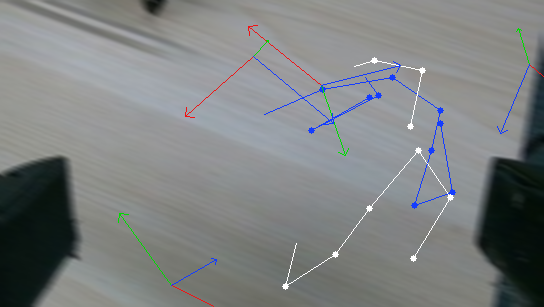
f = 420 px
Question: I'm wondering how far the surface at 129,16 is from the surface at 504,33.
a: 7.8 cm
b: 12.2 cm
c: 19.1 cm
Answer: c

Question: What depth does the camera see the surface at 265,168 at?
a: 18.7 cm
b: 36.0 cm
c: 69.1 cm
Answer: a

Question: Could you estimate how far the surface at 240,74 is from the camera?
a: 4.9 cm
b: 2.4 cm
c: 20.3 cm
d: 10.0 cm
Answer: c

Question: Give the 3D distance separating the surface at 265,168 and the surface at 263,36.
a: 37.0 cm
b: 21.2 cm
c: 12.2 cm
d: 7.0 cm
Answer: d

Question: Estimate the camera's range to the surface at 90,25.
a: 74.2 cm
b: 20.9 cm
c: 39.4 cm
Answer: b

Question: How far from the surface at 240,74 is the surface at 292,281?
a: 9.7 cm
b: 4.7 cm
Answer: a

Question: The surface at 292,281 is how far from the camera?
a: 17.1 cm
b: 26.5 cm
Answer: a

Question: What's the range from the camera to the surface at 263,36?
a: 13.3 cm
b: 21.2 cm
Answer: b

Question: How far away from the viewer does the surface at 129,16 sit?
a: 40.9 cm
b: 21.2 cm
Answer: b

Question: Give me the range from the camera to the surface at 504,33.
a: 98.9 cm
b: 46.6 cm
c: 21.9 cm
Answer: c

